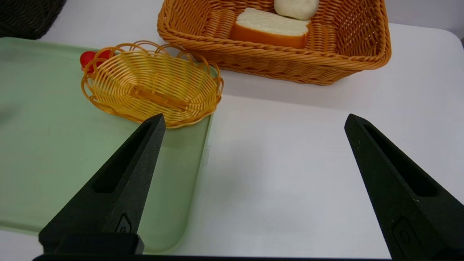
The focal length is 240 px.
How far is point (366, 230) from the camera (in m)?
0.277
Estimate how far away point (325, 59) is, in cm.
27.8
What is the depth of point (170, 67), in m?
0.333
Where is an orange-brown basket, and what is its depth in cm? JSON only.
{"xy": [290, 59], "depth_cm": 28.4}
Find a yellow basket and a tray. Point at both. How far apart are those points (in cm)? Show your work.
Yellow basket: at (152, 87), depth ≈ 33.7 cm
Tray: at (43, 152), depth ≈ 31.0 cm
Gap in the image plane ≈ 16.4 cm
Depth gap = 33.7 - 31.0 = 2.7 cm
Distance = √(gap in the image plane² + depth gap²) = √(16.4² + 2.7²) = 16.6 cm
